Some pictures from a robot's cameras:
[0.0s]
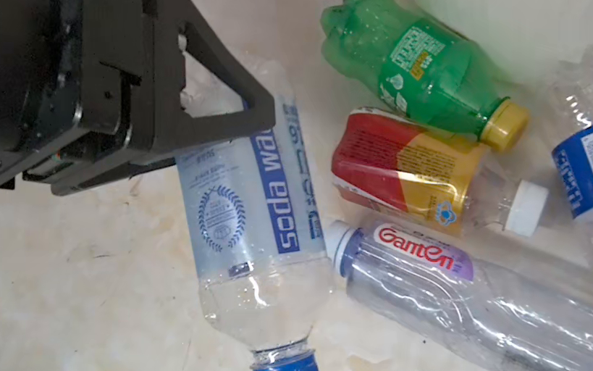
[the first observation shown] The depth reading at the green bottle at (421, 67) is 32.0 centimetres.
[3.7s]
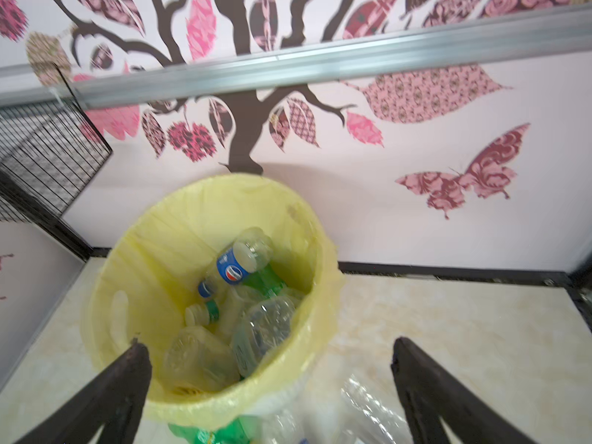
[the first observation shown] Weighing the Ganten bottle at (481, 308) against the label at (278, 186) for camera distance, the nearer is the label.
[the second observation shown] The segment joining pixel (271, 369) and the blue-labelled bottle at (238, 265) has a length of 21.8 centimetres.
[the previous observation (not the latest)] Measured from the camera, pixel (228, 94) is 22.6 centimetres away.
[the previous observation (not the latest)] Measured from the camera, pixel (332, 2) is 43.9 centimetres away.
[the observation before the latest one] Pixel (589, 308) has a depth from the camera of 26.5 centimetres.
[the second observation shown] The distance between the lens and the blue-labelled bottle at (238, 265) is 40.1 centimetres.
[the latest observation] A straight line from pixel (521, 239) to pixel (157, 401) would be 64.3 centimetres long.
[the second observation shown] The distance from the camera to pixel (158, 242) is 35.0 centimetres.
